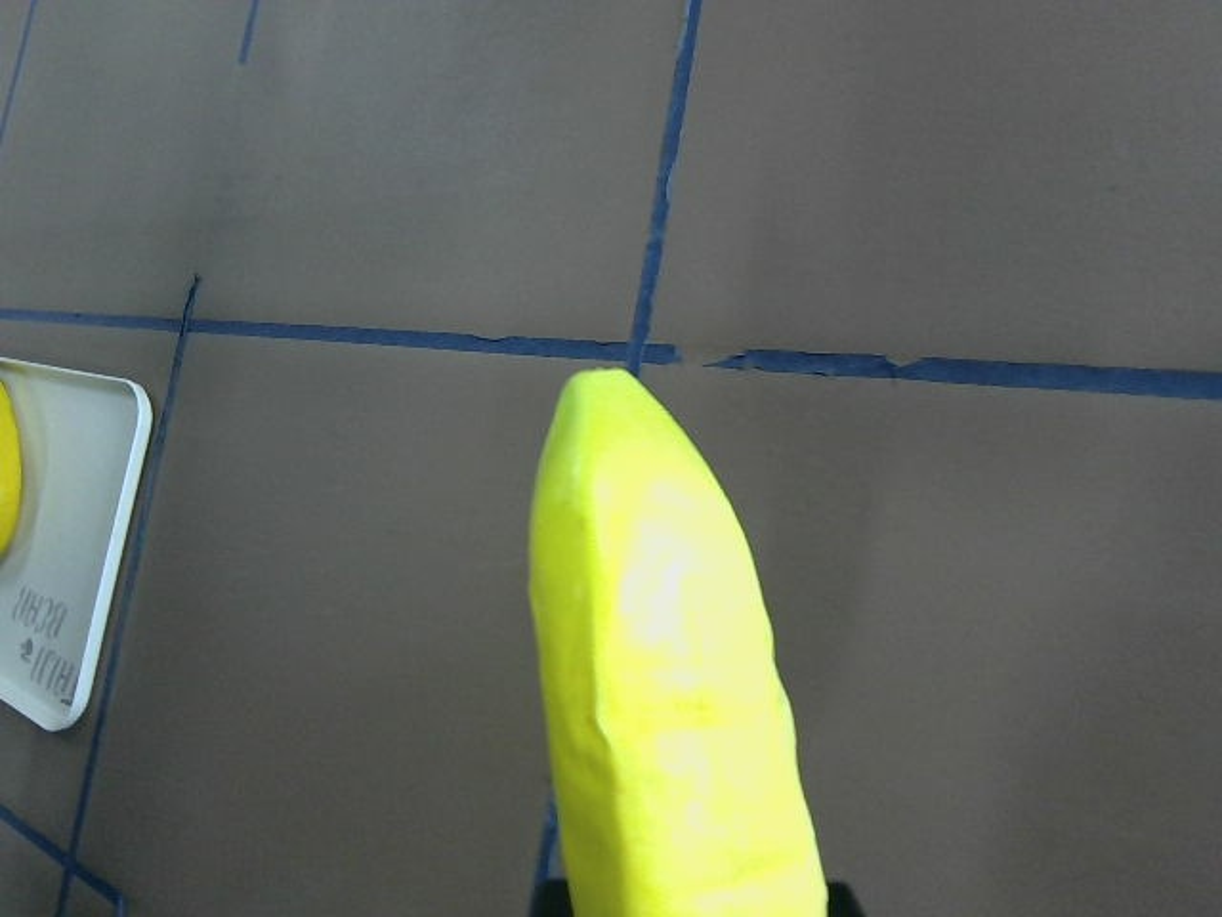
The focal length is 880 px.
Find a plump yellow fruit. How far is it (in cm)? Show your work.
Location: (684, 820)
Opposite edges: (541, 676), (770, 630)
Span in pixels = √((770 - 541)² + (676 - 630)²) = 234 px
Physical span ≈ 3.3 cm
Distance from the camera = focal length × physical span / span in pixels = 880 × 3.3 / 234 = 12.4 cm
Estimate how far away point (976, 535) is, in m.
0.35
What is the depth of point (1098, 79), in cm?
35.1
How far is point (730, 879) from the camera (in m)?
0.11
